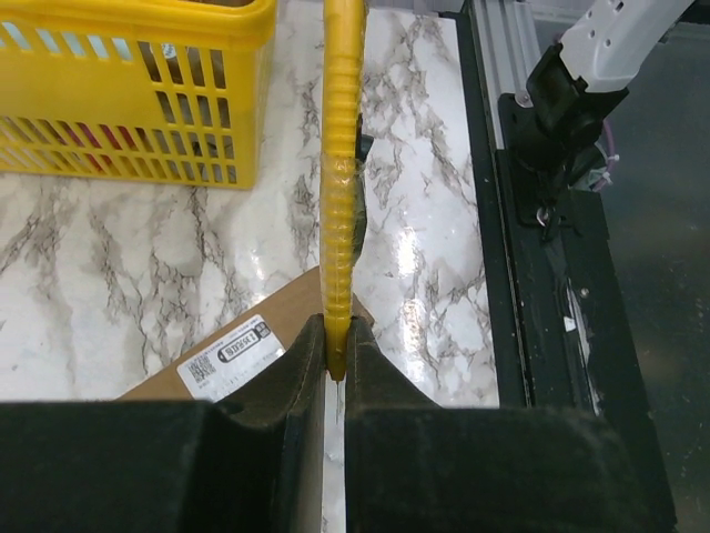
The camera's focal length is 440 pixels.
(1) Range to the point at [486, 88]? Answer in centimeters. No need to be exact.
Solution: About 60 centimeters.
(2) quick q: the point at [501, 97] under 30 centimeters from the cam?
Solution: No.
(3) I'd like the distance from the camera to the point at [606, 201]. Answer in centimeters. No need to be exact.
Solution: It's 54 centimeters away.
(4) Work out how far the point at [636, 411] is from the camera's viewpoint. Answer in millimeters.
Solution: The depth is 443 millimeters.
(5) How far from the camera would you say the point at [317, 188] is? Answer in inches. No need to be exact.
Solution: It's roughly 20 inches from the lens.
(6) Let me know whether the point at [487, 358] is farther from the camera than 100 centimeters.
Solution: No.
